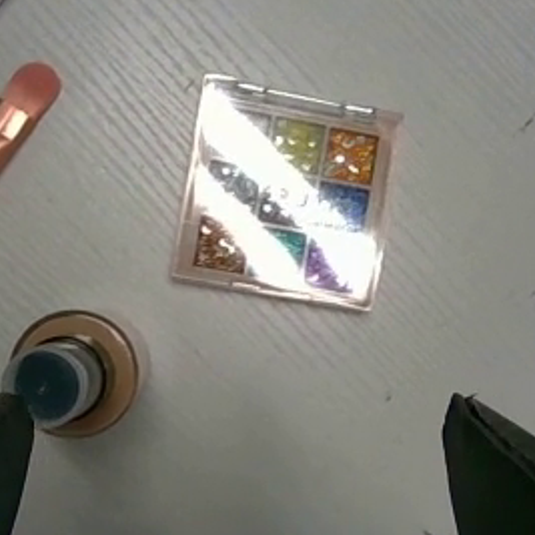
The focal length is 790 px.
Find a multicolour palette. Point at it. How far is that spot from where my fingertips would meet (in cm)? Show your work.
Where the fingertips would meet: at (235, 416), depth ≈ 14.9 cm
Multicolour palette: at (289, 177), depth ≈ 27.5 cm
Forward = object depth − fingertip depth = 27.5 − 14.9 = 12.6 cm
Right of the fingertips ≈ 1.3 cm
Down from the fingertips ≈ -6.9 cm
Total distance = √(forward² + right² + down²) = √(12.6² + 1.3² + (-6.9)²) = 14.4 cm
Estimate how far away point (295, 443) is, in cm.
27.8
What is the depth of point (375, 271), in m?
0.279
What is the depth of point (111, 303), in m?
0.272
